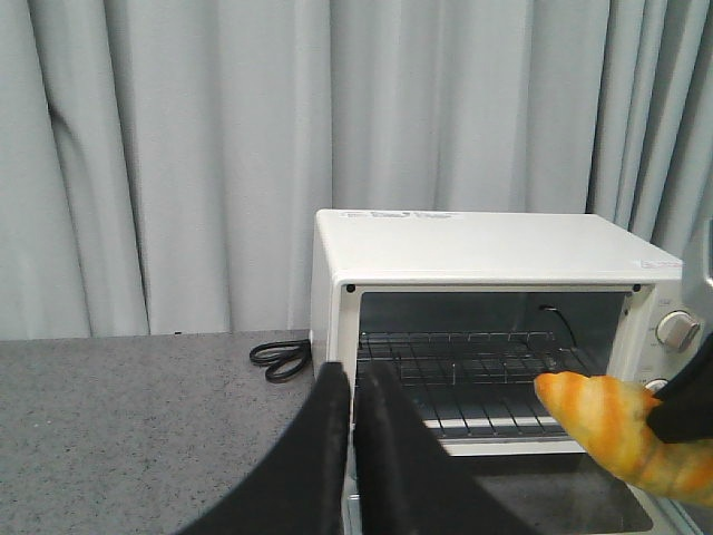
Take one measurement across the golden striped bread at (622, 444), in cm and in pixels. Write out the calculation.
Real size ~ 5.6 cm
Endpoints: (604, 468), (657, 400)
Size in pixels = sqrt((657 - 604)**2 + (468 - 400)**2) = 86 px
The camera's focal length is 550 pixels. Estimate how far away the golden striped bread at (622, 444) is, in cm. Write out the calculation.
Depth = focal length * real size / size in pixels = 550 * 5.6 / 86 = 35.8 cm
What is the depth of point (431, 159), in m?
0.743
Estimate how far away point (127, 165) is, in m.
0.673
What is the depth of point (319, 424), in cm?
8.5
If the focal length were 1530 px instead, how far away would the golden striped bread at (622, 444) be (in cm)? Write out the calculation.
Depth = focal length * real size / size in pixels = 1530 * 5.6 / 86 = 99.6 cm
